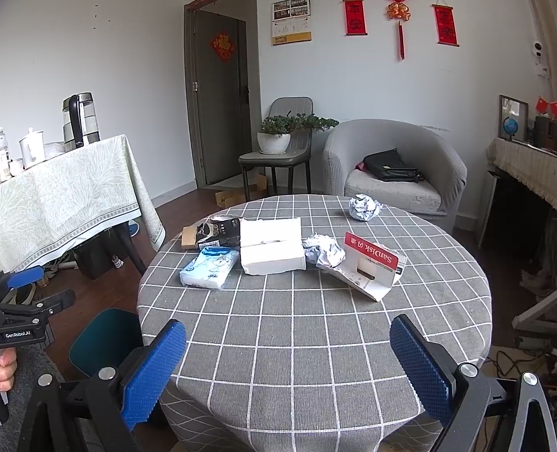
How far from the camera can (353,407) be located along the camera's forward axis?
146mm

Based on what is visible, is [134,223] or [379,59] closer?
[379,59]

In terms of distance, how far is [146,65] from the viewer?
5.639 ft

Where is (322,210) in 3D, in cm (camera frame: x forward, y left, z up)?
(48.7, -8.6, 3.1)

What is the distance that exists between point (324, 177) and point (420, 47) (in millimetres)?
1173

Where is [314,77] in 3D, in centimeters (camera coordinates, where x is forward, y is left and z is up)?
(160.2, -25.0, 108.1)

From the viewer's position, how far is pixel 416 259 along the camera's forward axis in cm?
31.5

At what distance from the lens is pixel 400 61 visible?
1.267 m

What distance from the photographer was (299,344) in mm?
209

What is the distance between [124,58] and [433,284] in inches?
97.55

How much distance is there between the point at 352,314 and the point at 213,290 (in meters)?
0.160

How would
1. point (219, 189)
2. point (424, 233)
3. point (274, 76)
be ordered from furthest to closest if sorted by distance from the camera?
point (219, 189), point (274, 76), point (424, 233)

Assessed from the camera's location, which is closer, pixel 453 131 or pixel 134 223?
pixel 453 131

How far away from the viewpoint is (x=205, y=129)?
98.94 inches

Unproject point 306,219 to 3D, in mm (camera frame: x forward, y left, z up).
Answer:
(451, -50, 11)

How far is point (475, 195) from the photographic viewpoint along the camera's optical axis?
1.345m

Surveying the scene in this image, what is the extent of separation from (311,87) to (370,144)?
629mm

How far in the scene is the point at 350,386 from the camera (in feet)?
0.536

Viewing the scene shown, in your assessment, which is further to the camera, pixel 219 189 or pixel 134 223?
pixel 219 189

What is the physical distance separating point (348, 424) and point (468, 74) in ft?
6.126

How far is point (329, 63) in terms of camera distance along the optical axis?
150.6 cm

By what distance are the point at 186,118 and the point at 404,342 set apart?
2680 millimetres

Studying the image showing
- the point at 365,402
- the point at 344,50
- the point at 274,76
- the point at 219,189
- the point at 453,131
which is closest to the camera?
the point at 365,402
